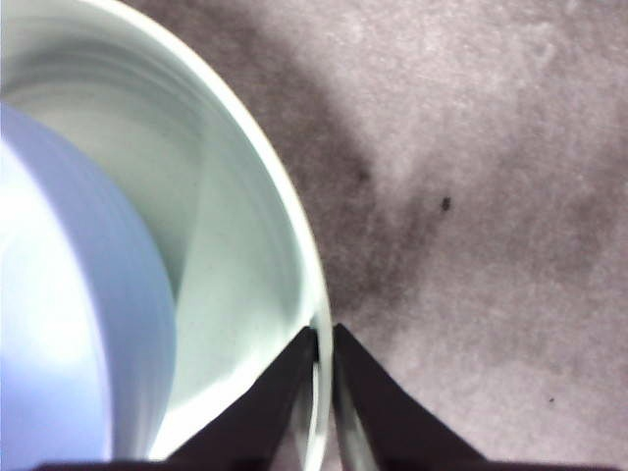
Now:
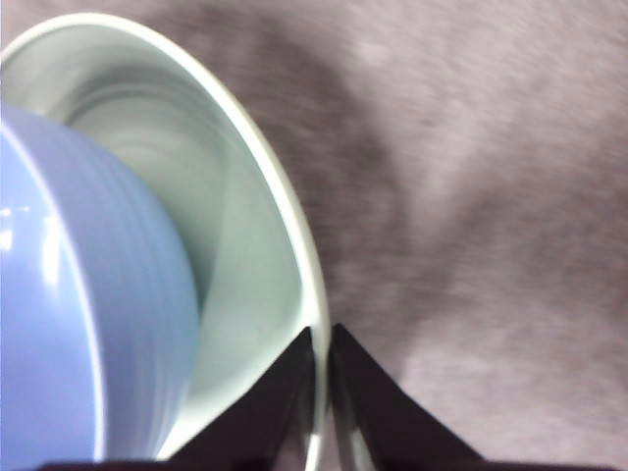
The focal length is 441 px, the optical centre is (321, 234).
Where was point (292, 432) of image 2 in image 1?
on the gripper
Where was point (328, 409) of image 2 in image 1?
moved
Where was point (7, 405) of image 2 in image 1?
out of view
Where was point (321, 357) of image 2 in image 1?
moved
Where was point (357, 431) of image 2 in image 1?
on the gripper
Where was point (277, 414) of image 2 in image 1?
on the gripper
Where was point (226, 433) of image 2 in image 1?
on the gripper
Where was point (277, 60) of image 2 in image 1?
out of view
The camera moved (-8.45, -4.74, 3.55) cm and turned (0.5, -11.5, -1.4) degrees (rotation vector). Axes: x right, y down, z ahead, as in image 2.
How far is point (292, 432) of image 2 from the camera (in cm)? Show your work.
In image 1: it moves with the camera, so can't triangulate
Depth by eye ≈ 8.2 cm
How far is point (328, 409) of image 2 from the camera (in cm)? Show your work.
In image 1: it moved, so can't triangulate
Depth by eye ≈ 11.7 cm
